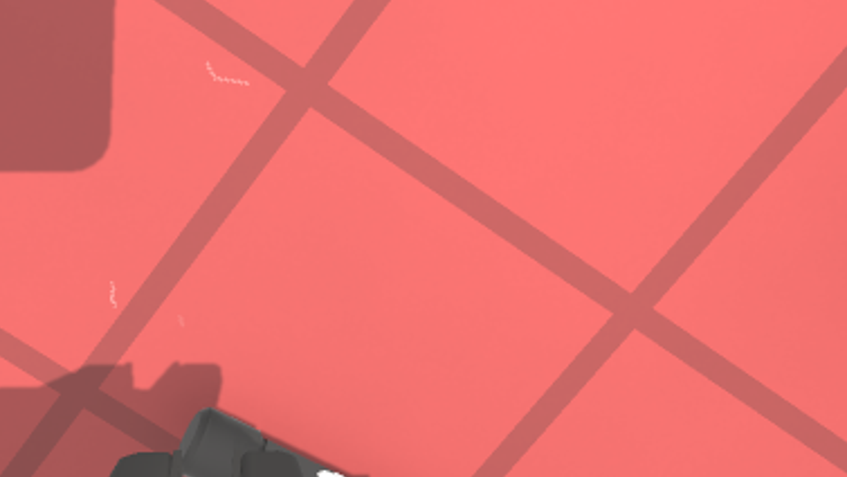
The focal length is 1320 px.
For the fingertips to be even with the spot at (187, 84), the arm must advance 4.2 centimeters.
